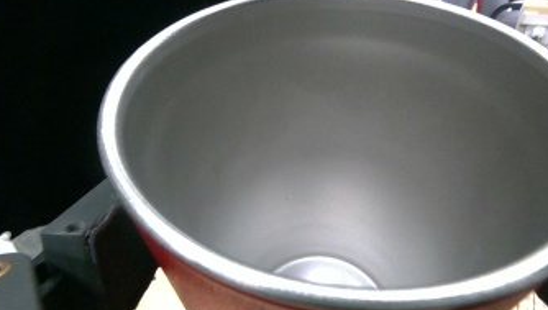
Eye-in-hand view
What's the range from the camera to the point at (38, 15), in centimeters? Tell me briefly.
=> The point at (38, 15) sits 92.9cm from the camera.
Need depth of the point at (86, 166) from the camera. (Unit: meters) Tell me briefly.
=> The depth of the point at (86, 166) is 1.151m.
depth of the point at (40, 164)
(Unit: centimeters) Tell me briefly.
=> The point at (40, 164) has a depth from the camera of 103.8cm.
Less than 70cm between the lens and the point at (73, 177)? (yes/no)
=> No
